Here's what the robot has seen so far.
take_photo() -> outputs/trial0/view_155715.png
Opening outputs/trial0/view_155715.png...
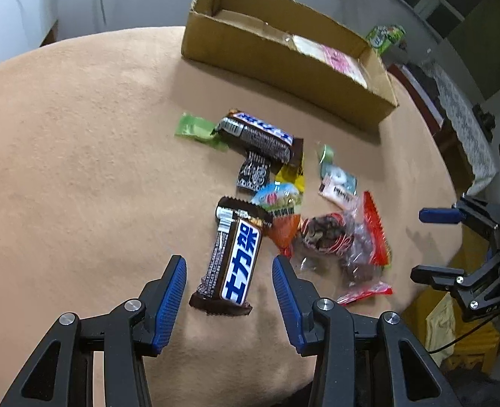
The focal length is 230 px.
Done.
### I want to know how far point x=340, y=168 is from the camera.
224 millimeters

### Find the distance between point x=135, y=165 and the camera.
157 millimeters

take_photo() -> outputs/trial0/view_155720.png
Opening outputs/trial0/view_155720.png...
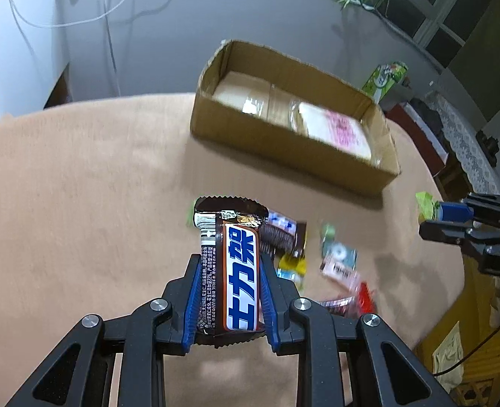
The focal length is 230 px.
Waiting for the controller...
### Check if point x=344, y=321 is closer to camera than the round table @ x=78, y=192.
yes

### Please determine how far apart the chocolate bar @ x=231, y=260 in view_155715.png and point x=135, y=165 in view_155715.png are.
100 millimeters

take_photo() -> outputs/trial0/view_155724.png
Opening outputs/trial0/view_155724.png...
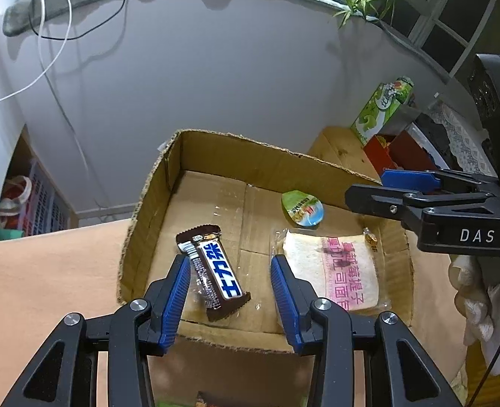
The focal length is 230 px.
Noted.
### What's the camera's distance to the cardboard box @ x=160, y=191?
193 millimeters

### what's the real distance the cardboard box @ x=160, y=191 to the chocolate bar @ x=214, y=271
84 millimeters

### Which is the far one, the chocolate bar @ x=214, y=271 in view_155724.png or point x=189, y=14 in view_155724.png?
point x=189, y=14 in view_155724.png

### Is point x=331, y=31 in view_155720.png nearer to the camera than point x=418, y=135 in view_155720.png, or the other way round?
point x=331, y=31 in view_155720.png

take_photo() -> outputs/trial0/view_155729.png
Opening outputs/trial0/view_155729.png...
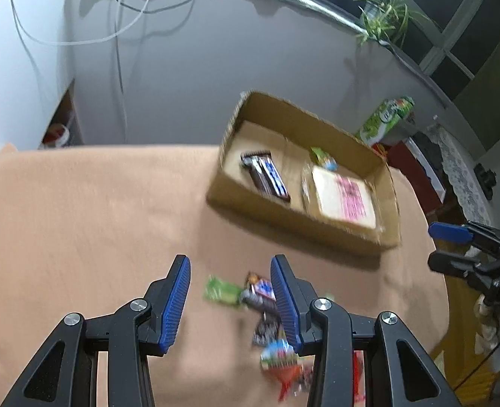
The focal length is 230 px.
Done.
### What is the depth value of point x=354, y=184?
307 millimeters

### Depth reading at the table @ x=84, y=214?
196 millimeters

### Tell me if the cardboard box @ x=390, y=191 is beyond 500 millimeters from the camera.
no

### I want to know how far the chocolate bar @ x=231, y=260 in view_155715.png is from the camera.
141 millimeters

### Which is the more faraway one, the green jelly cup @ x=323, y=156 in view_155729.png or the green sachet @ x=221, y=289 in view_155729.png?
the green jelly cup

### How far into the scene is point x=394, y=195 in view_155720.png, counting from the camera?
319 millimeters

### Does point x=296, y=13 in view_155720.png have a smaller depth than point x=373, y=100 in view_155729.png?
yes

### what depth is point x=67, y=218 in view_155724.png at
683 millimeters

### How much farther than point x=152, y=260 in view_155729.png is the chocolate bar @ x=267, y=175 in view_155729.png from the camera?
66 millimeters

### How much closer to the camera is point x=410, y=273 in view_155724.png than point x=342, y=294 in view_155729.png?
76 millimeters

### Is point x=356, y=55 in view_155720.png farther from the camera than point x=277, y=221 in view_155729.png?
yes

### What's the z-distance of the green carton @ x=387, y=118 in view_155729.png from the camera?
781 millimeters

